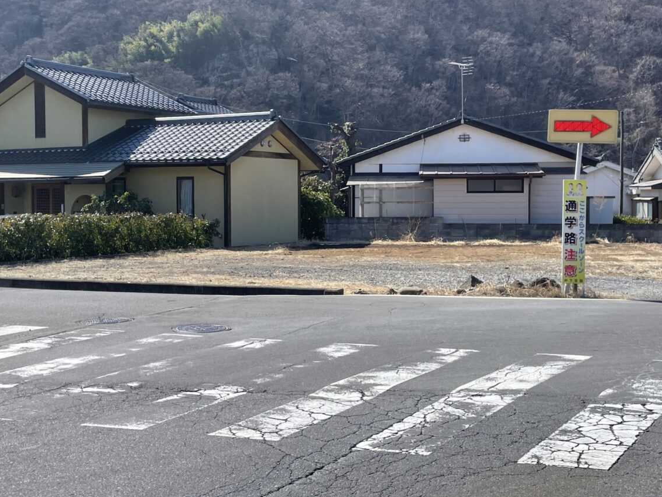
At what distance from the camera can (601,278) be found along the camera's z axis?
15.8 metres

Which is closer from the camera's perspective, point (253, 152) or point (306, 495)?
point (306, 495)

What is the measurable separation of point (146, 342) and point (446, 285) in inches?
273

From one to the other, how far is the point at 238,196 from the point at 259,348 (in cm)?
1752

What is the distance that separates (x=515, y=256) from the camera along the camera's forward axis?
21264 millimetres

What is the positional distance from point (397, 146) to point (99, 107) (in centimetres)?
1266

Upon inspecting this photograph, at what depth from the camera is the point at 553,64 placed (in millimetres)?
74030

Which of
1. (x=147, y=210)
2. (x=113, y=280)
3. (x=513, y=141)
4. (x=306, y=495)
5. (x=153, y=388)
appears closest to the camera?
(x=306, y=495)

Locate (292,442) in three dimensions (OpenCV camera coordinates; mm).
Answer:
(-249, 1270, 5299)

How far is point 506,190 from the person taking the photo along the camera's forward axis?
3252cm

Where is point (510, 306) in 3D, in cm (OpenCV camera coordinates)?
(259, 84, 1169)

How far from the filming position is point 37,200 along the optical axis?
92.5 ft

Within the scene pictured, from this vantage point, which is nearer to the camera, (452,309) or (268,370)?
(268,370)

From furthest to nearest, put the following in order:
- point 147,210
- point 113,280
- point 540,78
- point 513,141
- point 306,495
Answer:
point 540,78, point 513,141, point 147,210, point 113,280, point 306,495

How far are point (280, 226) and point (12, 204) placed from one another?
9407 millimetres

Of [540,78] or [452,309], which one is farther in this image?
[540,78]

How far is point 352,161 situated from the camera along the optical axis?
114 ft

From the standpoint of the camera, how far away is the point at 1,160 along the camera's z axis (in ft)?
94.4

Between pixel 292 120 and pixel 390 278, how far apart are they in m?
54.3

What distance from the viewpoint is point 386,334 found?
30.5 ft

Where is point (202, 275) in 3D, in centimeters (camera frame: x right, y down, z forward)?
(-251, 52, 1580)

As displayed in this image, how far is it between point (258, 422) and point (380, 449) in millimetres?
1036

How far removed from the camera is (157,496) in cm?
441
